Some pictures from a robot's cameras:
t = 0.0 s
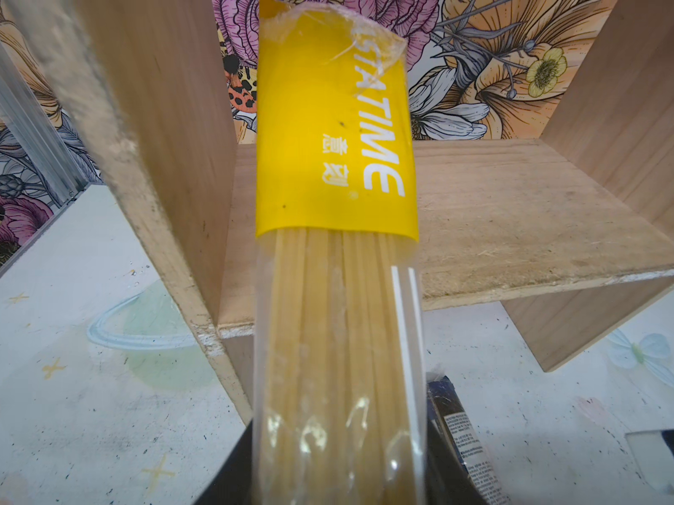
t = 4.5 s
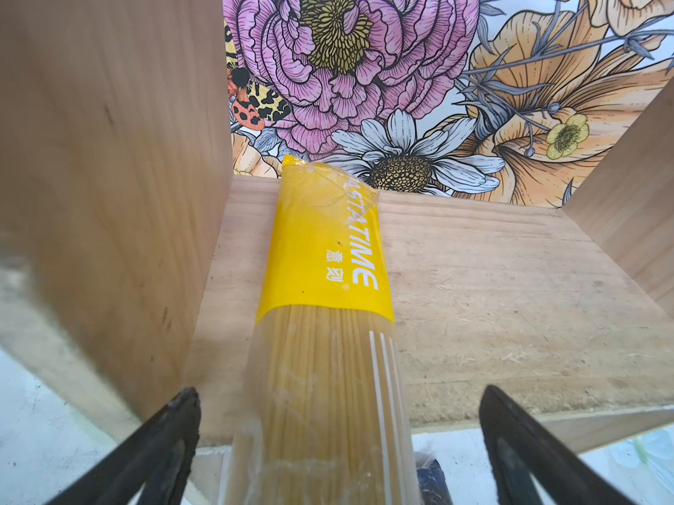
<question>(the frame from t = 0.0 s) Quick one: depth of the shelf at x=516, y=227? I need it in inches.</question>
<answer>9.5 inches</answer>
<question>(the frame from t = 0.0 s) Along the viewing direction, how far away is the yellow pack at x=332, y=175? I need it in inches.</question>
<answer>3.6 inches</answer>
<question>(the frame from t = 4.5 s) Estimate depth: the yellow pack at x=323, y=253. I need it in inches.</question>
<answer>6.5 inches</answer>
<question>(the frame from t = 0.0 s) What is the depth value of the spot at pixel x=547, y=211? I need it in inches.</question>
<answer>10.2 inches</answer>
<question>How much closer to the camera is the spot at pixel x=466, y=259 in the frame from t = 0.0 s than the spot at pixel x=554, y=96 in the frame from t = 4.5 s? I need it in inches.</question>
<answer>7.1 inches</answer>
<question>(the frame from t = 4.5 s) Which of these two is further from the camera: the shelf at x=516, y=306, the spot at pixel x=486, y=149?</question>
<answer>The spot at pixel x=486, y=149</answer>
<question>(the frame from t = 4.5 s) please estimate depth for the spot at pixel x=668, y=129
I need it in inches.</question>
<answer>9.5 inches</answer>
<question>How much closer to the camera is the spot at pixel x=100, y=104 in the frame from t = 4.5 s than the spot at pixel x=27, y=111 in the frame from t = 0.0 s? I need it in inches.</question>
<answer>16.5 inches</answer>
